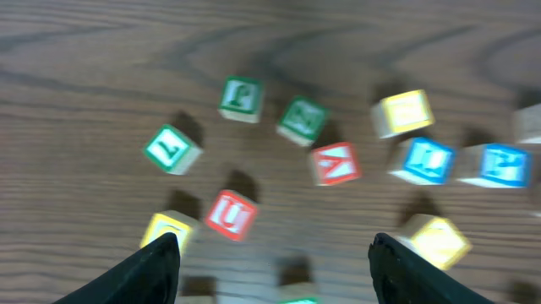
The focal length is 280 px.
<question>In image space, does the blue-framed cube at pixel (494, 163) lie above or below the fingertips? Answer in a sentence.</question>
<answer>In the photo, the blue-framed cube at pixel (494, 163) is above the fingertips.</answer>
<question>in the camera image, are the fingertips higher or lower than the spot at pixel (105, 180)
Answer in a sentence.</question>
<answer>In the camera image, the fingertips appear lower than the spot at pixel (105, 180).</answer>
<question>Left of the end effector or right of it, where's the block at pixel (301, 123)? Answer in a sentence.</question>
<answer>The block at pixel (301, 123) is positioned to the gripper's right.</answer>
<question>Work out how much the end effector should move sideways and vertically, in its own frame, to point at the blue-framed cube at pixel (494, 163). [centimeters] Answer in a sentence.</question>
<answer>Aligning the claw with the blue-framed cube at pixel (494, 163) in the end effector's frame takes 17.7 cm to the right and 3.1 cm down.</answer>
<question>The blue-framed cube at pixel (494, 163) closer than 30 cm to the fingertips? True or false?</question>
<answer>True.</answer>
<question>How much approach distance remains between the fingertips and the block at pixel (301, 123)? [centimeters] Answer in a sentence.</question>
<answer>The block at pixel (301, 123) lies ahead of the gripper tips, along the gripper axis, by 13.9 cm.</answer>
